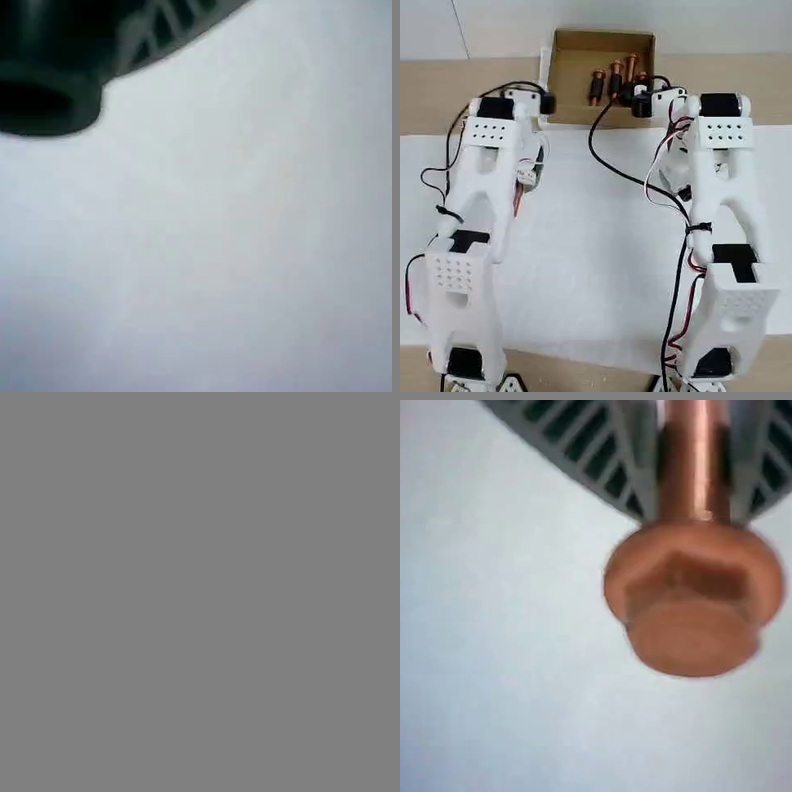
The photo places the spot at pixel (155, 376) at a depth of 0.25 m.
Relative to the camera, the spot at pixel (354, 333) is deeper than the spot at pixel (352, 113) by 0.05 m.
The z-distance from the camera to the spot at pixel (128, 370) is 0.25 m.
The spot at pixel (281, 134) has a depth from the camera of 0.18 m.
